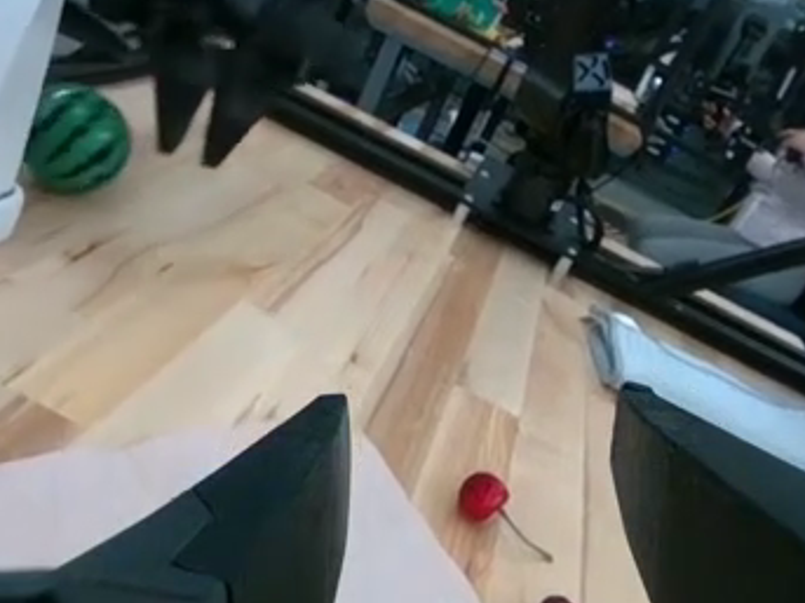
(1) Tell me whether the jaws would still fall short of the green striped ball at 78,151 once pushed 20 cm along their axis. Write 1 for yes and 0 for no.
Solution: 1
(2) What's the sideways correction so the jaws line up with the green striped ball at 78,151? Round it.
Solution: For the fingers to line up with the green striped ball at 78,151, the hand should shift 20 cm to the left.
